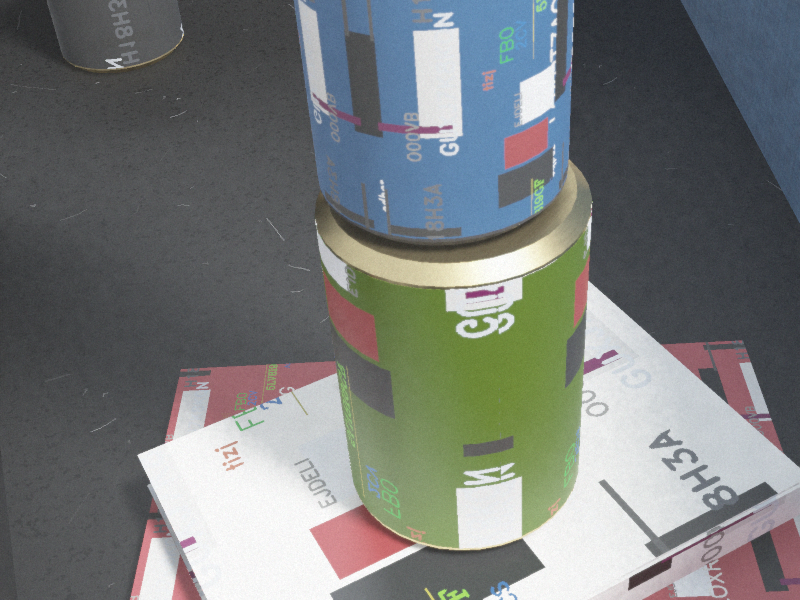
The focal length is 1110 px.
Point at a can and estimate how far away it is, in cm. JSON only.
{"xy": [462, 371], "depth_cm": 28.6}
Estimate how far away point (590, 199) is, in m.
0.292
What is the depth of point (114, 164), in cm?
57.5
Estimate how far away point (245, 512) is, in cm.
35.5
